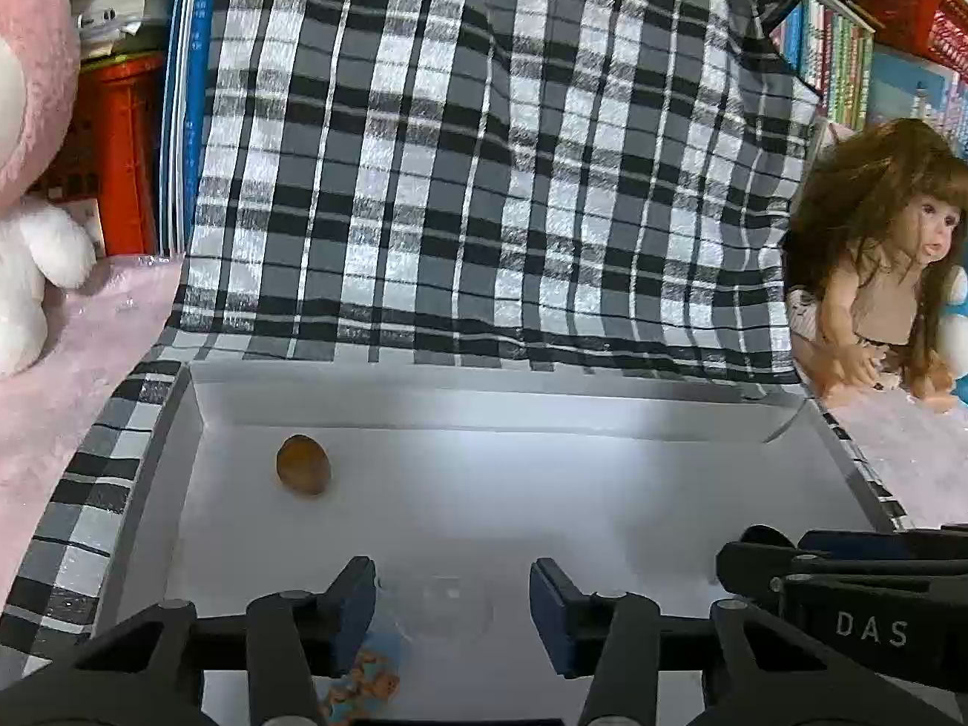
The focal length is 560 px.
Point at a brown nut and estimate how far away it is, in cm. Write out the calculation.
Location: (304, 466)
Edges: (278, 450), (329, 484)
Apparent size = sqrt((329 - 278)^2 + (484 - 450)^2) = 61 px
Physical size ≈ 2.2 cm
Distance = focal length * physical size / apparent size = 560 * 2.2 / 61 = 20.2 cm
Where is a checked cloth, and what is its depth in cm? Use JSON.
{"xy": [497, 162], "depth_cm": 28.3}
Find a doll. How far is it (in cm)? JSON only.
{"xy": [883, 266], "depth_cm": 31.6}
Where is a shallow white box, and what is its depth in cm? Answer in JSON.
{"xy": [608, 414], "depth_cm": 24.1}
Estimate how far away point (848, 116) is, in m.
0.367
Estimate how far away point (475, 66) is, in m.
0.255
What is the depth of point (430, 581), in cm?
18.0
